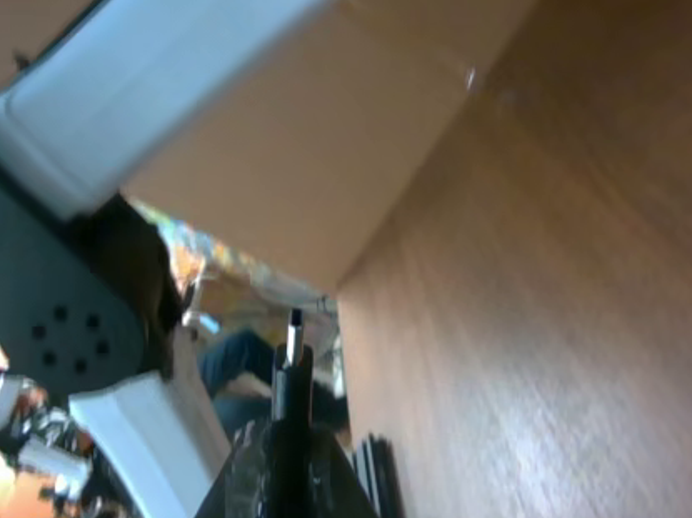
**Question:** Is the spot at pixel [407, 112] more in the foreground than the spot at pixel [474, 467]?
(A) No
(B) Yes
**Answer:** (A) No

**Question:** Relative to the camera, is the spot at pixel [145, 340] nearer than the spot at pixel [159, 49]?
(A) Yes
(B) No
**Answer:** (B) No

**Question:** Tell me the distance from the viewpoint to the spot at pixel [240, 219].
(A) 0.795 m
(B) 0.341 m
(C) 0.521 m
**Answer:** (A) 0.795 m

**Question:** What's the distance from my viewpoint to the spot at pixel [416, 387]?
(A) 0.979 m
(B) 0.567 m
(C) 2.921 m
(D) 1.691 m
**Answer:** (B) 0.567 m

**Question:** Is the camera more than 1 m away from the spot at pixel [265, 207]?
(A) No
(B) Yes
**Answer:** (A) No

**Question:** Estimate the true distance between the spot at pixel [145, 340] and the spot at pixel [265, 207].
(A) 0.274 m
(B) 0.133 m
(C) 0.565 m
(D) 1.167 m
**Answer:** (C) 0.565 m

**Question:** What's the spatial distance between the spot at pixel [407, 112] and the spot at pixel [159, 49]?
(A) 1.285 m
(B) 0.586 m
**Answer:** (B) 0.586 m

